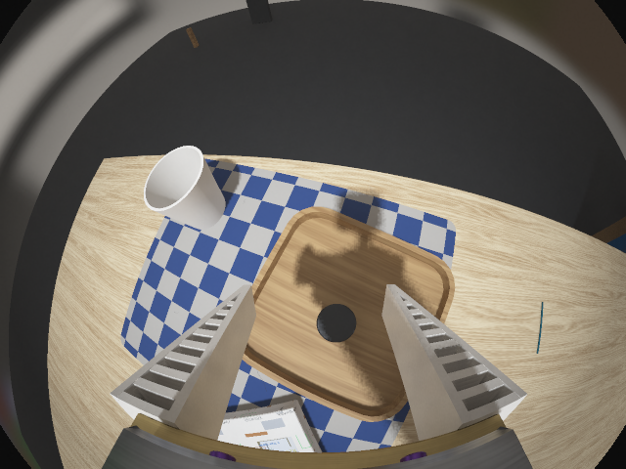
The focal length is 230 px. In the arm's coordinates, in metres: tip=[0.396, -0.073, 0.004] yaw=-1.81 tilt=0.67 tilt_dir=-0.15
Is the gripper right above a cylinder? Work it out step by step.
Cylinder: at (335, 322)
Where the gripper would land if it went straight down: (327, 308)
Error right in the picture ≈ 0.008 m
Error up in the picture ≈ -0.012 m
Picture right, in the arm's axes = (cos(yaw), sin(yaw)) = (cos(-1.81), sin(-1.81)) = (-0.237, -0.972)
Picture up, in the arm's axes = (-sin(yaw), cos(yaw)) = (0.972, -0.237)
Move = error right × picture right + error up × picture up = 0.008 × (-0.237, -0.972) + (-0.012) × (0.972, -0.237) = (-0.014, -0.005) m
New position = tip + move = (0.396, -0.073) + (-0.014, -0.005) = (0.382, -0.078) m
Distance to move = √((-0.014)² + (-0.005)²) = 0.015 m
Lined up (within 0.02 m)? 0.015 < 0.02, so yes
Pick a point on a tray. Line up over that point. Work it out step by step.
Tray: at (354, 278)
Where the gripper would land if it went straight down: (327, 308)
Error right in the picture ≈ 0.027 m
Error up in the picture ≈ 0.031 m
Picture right, in the arm's axes = (cos(yaw), sin(yaw)) = (cos(-1.81), sin(-1.81)) = (-0.237, -0.972)
Picture up, in the arm's axes = (-sin(yaw), cos(yaw)) = (0.972, -0.237)
Move = error right × picture right + error up × picture up = 0.027 × (-0.237, -0.972) + 0.031 × (0.972, -0.237) = (0.024, -0.034) m
New position = tip + move = (0.396, -0.073) + (0.024, -0.034) = (0.420, -0.107) m
Distance to move = √(0.024² + (-0.034)²) = 0.042 m
Lined up to begin with (within 0.02 m)? 0.042 ≥ 0.02, so no
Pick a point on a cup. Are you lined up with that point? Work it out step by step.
Cup: at (176, 183)
Where the gripper would land if it went straight down: (327, 308)
Error right in the picture ≈ -0.187 m
Error up in the picture ≈ 0.142 m
Picture right, in the arm's axes = (cos(yaw), sin(yaw)) = (cos(-1.81), sin(-1.81)) = (-0.237, -0.972)
Picture up, in the arm's axes = (-sin(yaw), cos(yaw)) = (0.972, -0.237)
Move = error right × picture right + error up × picture up = -0.187 × (-0.237, -0.972) + 0.142 × (0.972, -0.237) = (0.182, 0.148) m
New position = tip + move = (0.396, -0.073) + (0.182, 0.148) = (0.578, 0.075) m
Distance to move = √(0.182² + 0.148²) = 0.235 m
Lined up (within 0.02 m)? 0.235 ≥ 0.02, so no
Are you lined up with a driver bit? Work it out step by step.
Driver bit: at (540, 327)
Where the gripper would land if it went straight down: (327, 308)
Error right in the picture ≈ 0.289 m
Error up in the picture ≈ -0.060 m
Picture right, in the arm's axes = (cos(yaw), sin(yaw)) = (cos(-1.81), sin(-1.81)) = (-0.237, -0.972)
Picture up, in the arm's axes = (-sin(yaw), cos(yaw)) = (0.972, -0.237)
Move = error right × picture right + error up × picture up = 0.289 × (-0.237, -0.972) + (-0.060) × (0.972, -0.237) = (-0.127, -0.267) m
New position = tip + move = (0.396, -0.073) + (-0.127, -0.267) = (0.269, -0.340) m
Distance to move = √((-0.127)² + (-0.267)²) = 0.296 m
Lined up (within 0.02 m)? 0.296 ≥ 0.02, so no
